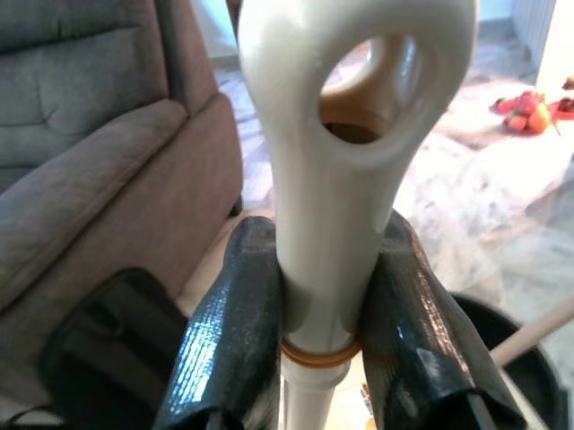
Q1. Verify: pixel x=167, y=184 has smaller depth from the camera than pixel x=278, y=304.
A1. no

Q2. how far away is pixel x=174, y=57 from the camera in this shot
Give it in centimeters. Leave out the unit.
A2. 96.9

Q3. Is pixel x=163, y=203 at a shallower depth than pixel x=371, y=288?
A3. no

Q4. Give me the range from the camera to pixel x=303, y=331. Give it in centimeters. Leave out the unit.
A4. 8.3

Q5. Estimate the real-world distance between pixel x=278, y=304 and pixel x=349, y=129. Give it in centimeters. Leave out the unit.
A5. 3.4

